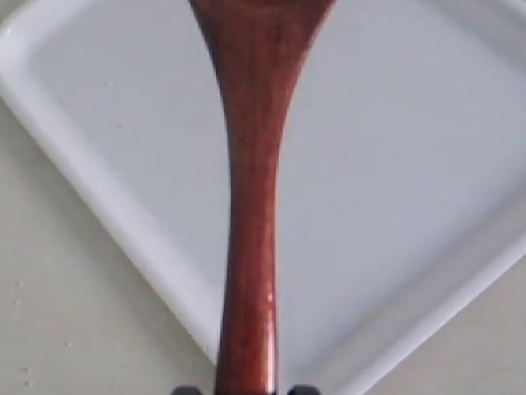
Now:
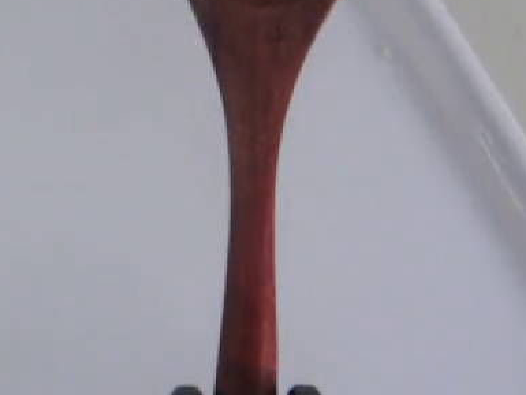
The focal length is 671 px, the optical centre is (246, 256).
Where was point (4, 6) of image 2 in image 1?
[129, 27]
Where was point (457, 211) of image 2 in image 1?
[433, 40]
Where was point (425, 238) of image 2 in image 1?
[417, 62]
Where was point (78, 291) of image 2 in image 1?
[207, 155]
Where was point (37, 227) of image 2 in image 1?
[175, 130]
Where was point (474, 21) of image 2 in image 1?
out of view
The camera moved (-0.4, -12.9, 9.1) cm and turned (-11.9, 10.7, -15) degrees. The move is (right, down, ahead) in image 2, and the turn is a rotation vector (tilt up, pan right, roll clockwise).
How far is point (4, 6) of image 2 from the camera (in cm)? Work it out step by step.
Same point in image 1: (129, 27)
Lens distortion: small
Without the rotation = (129, 27) rotated by (11.9, -10.7, 15) degrees = (70, -203)
Shift in y = -203 - 6 = -209 px
Pixels from centre = -203 - 256 = -459 px
Depth = (focal length · move down - pixels from centre · move ahead) / shift = (671 · (-12.9) - (-459) · 9.1) / (-209) = (-8655.9 - (-4176.9)) / (-209) = -4479 / (-209) = 21.4 cm
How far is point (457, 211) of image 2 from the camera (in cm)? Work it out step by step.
Same point in image 1: (433, 40)
Lens distortion: small
Without the rotation = (433, 40) rotated by (11.9, -10.7, 15) degrees = (384, -68)
Shift in y = -68 - 211 = -279 px
Pixels from centre = -68 - 256 = -324 px
Depth = (focal length · move down - pixels from centre · move ahead) / shift = (671 · (-12.9) - (-324) · 9.1) / (-279) = (-8655.9 - (-2948.4)) / (-279) = -5707.5 / (-279) = 20.5 cm
